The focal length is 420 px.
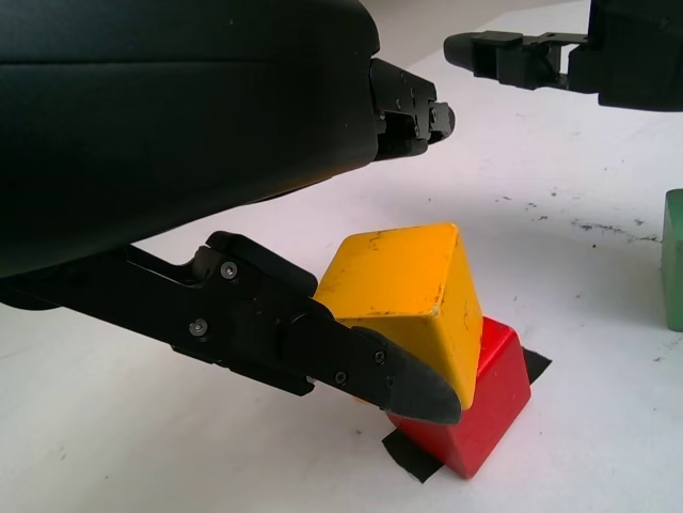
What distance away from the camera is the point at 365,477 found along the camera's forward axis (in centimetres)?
19.5

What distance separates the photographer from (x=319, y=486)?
198 mm

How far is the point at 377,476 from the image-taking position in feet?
0.637

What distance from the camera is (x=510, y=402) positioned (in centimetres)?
18.7

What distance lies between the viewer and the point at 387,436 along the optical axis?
0.205 metres

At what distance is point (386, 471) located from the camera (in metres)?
0.195

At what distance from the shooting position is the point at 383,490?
0.189 meters

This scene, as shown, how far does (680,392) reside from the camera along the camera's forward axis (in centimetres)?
18.5

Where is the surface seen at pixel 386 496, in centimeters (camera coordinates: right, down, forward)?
(2.1, 11.0, 18.7)

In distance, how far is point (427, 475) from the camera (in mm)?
188
